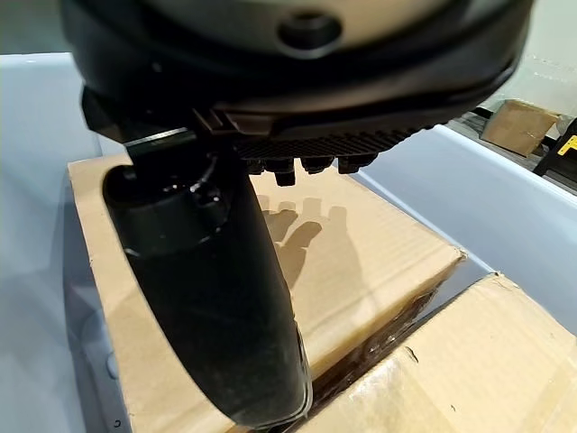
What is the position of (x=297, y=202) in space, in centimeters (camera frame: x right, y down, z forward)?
(0.9, -2.3, 26.0)

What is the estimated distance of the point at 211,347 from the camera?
7.4 cm

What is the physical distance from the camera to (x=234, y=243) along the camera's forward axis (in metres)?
0.065

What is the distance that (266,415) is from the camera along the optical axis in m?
0.094

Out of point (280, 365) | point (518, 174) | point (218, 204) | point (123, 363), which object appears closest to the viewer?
point (218, 204)

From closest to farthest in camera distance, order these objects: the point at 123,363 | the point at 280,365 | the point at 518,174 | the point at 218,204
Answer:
1. the point at 218,204
2. the point at 280,365
3. the point at 123,363
4. the point at 518,174

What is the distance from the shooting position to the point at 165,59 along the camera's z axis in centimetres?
4.5

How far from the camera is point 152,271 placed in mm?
63

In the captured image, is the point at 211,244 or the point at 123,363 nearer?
the point at 211,244

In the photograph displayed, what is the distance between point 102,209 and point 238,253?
0.732 feet

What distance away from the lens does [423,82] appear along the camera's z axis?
47 millimetres

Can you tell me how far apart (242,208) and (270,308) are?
2.9 cm

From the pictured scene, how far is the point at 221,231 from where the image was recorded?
0.205ft

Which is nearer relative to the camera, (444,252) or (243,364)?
(243,364)

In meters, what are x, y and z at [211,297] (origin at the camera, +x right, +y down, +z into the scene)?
(-0.019, 0.018, 0.067)

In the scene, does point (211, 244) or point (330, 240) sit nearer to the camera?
point (211, 244)

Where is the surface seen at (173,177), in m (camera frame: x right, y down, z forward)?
(-0.026, -0.011, 0.060)

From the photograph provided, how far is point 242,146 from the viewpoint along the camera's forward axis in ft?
0.206

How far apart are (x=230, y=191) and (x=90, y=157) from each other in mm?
311

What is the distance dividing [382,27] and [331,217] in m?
0.211

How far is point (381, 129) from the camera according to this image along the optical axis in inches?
2.39

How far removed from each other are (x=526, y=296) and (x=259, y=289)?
0.845ft

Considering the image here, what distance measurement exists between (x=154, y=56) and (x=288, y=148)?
0.107 ft
